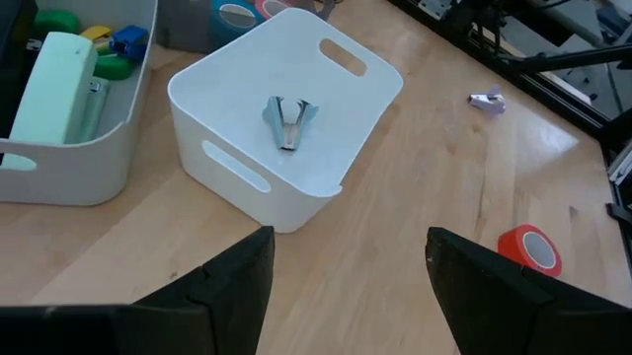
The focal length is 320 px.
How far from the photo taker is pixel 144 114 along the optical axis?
0.941 ft

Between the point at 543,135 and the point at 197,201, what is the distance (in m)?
0.570

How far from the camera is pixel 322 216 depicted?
0.968 feet

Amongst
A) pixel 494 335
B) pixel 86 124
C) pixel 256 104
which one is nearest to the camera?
pixel 494 335

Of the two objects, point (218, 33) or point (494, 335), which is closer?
point (494, 335)

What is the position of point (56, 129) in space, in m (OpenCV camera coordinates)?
(-0.170, -0.034, 0.205)

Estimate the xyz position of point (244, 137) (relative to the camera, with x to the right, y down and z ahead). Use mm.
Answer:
(-71, -42, 307)

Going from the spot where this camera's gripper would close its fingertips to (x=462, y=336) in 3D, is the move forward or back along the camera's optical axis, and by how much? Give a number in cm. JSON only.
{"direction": "back", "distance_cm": 2.5}

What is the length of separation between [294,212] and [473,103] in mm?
409

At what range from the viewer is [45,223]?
0.701ft

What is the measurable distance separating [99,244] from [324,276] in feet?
0.546

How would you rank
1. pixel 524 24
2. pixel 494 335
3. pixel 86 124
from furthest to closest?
1. pixel 524 24
2. pixel 86 124
3. pixel 494 335

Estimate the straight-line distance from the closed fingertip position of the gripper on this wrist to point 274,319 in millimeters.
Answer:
154

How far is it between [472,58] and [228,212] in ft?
1.857

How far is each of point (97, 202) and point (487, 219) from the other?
1.270ft

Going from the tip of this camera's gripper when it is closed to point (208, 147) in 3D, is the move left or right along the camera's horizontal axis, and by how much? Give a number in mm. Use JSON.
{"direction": "left", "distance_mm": 89}

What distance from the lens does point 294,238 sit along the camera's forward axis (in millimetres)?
273

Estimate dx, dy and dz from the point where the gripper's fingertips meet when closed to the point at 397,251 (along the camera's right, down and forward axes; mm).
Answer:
(65, 48, 194)

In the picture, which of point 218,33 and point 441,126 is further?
point 441,126

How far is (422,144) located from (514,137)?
0.204 metres

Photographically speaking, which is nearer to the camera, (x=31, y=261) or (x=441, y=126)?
(x=31, y=261)

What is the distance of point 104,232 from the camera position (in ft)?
0.734

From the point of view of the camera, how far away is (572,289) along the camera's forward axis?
0.211 feet

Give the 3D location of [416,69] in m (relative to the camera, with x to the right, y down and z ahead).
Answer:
(0.155, -0.178, 0.506)

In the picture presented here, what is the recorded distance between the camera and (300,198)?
0.212 metres

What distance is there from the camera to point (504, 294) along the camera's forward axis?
0.222ft

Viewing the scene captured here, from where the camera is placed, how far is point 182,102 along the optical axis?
0.234 meters
